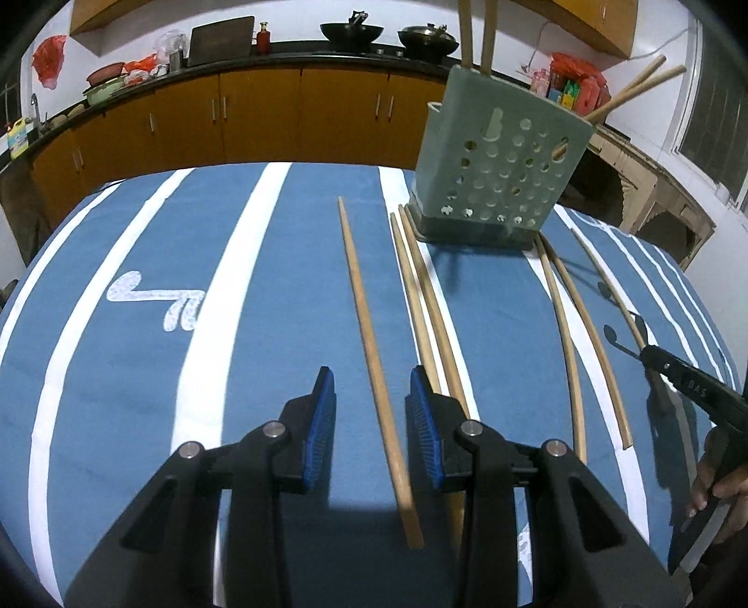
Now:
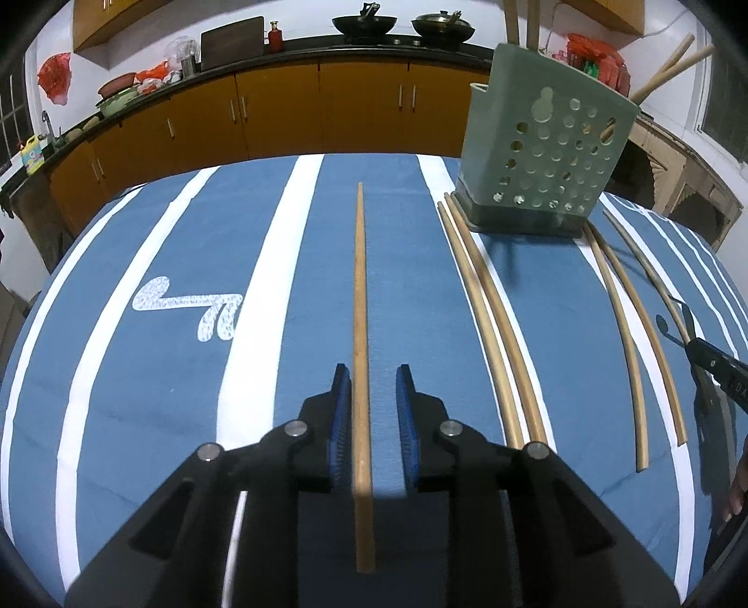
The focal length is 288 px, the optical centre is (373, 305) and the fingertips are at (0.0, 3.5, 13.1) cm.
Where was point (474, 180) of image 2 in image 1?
[424, 194]
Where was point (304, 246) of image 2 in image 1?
[263, 249]
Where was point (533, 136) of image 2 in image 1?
[481, 154]
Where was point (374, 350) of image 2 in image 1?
[317, 344]
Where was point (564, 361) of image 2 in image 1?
[498, 364]
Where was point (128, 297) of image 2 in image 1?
[102, 289]
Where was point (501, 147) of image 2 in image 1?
[449, 163]
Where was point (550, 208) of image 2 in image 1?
[499, 221]
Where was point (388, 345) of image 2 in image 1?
[329, 340]
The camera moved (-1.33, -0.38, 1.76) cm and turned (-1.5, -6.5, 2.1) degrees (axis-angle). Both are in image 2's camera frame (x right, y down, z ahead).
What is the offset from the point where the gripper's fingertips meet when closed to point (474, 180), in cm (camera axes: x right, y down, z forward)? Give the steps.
Match in image 1: (424, 194)
Lens distortion: too large to triangulate
Estimated depth ≈ 19.0 cm
Right of the camera ≈ 7.5 cm
Down from the camera ≈ -9.2 cm
From the fingertips = (right, down, depth) − fingertips = (7.5, -9.2, 19.0) − (0.0, 3.5, 13.1) = (7.5, -12.7, 5.9) cm
Is that point where the fingertips would close? no
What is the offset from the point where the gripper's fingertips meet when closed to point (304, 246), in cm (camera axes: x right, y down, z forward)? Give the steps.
Match in image 1: (263, 249)
Lens distortion: small
Without the rotation = (263, 249) rotated by (1.5, 6.5, -2.1) degrees = (297, 247)
Parallax in x = 297 − 304 = -7 px, too small to triangulate
Estimated depth ≈ 19.1 cm
Right of the camera ≈ -4.8 cm
Down from the camera ≈ -4.1 cm
From the fingertips = (right, down, depth) − fingertips = (-4.8, -4.1, 19.1) − (0.0, 3.5, 13.1) = (-4.8, -7.6, 6.0) cm
Is that point where the fingertips would close? no
